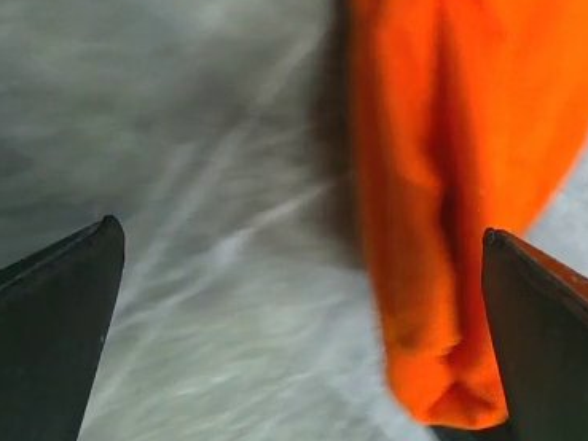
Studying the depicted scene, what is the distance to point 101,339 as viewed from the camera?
14.1 cm

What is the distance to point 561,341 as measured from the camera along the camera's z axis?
99mm

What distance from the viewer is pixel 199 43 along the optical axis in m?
0.148

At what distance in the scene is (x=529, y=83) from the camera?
214 mm

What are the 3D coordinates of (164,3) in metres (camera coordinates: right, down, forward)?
(-0.029, -0.048, 0.136)

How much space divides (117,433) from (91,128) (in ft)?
0.376

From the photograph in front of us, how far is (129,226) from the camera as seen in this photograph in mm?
166

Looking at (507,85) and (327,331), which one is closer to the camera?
(507,85)

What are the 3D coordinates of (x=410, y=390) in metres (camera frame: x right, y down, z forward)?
(0.034, 0.049, 0.182)

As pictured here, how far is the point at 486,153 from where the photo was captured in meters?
0.166

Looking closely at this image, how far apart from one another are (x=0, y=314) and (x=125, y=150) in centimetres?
6.2

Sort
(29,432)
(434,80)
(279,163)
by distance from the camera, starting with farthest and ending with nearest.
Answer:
(279,163) > (434,80) > (29,432)

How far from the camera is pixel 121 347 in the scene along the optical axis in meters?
0.190

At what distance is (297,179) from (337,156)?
1.8 centimetres

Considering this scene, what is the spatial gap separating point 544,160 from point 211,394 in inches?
6.50

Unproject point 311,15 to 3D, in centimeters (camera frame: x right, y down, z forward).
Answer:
(0.5, -5.7, 16.7)

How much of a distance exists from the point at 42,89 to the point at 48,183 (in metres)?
0.023

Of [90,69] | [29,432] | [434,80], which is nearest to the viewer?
[29,432]

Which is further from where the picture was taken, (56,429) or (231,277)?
(231,277)

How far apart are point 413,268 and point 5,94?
108mm

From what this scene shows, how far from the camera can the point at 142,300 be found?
185 mm

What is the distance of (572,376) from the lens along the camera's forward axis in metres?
0.094

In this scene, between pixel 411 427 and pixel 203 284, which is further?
pixel 411 427
